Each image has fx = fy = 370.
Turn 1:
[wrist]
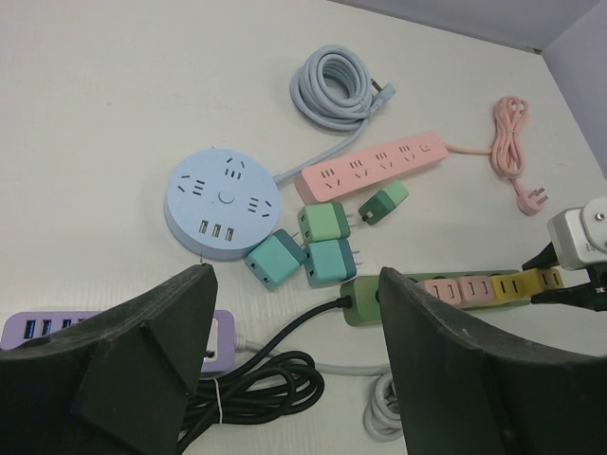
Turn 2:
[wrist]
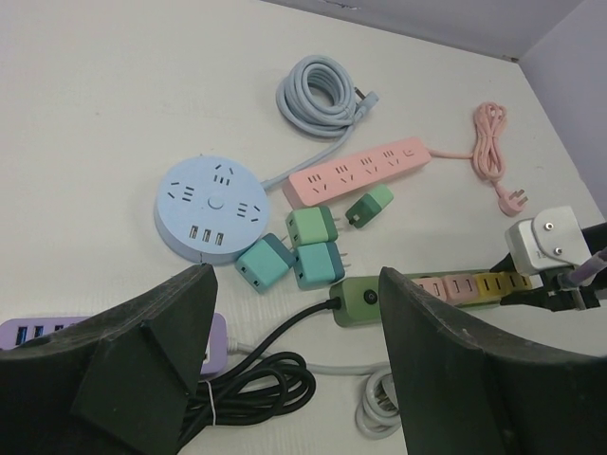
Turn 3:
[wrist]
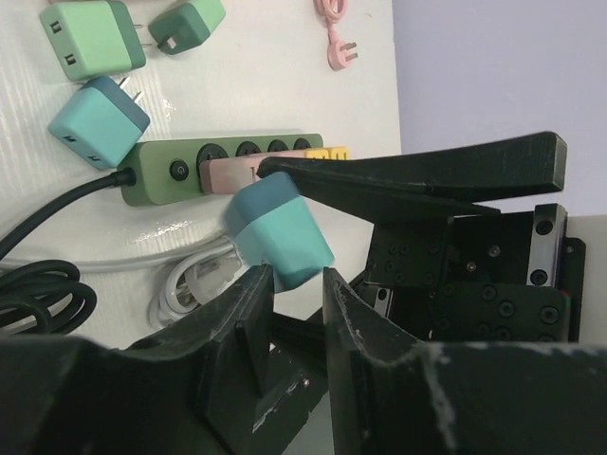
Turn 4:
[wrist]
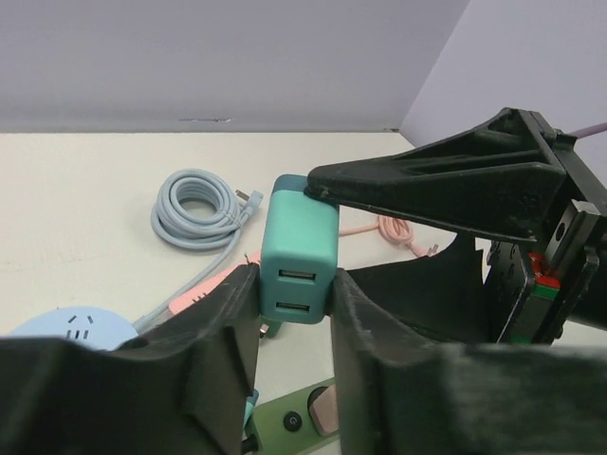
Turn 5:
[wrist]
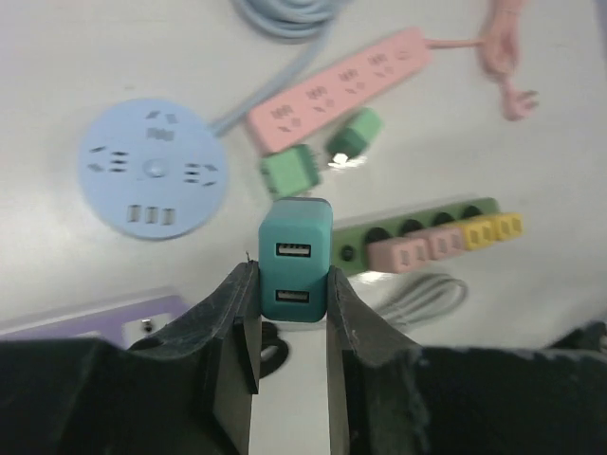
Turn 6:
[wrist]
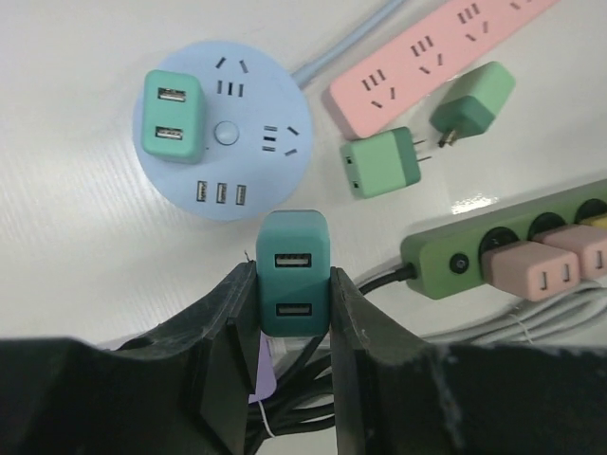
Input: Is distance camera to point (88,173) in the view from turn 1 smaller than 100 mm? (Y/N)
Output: N
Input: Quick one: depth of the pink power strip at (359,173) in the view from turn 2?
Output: The depth is 453 mm.
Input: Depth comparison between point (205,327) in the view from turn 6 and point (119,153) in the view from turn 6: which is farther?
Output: Point (119,153) in the view from turn 6 is the farther one.
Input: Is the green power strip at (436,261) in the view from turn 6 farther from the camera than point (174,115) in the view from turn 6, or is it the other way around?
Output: Looks like the green power strip at (436,261) in the view from turn 6.
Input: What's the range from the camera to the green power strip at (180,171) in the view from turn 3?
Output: About 274 mm.
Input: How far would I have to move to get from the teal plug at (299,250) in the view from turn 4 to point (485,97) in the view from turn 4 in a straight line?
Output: About 780 mm apart.
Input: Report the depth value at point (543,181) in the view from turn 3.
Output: 132 mm.
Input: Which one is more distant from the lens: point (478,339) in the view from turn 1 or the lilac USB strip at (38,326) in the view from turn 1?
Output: The lilac USB strip at (38,326) in the view from turn 1, it's more distant.
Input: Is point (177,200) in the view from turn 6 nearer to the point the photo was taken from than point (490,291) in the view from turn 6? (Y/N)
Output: Y
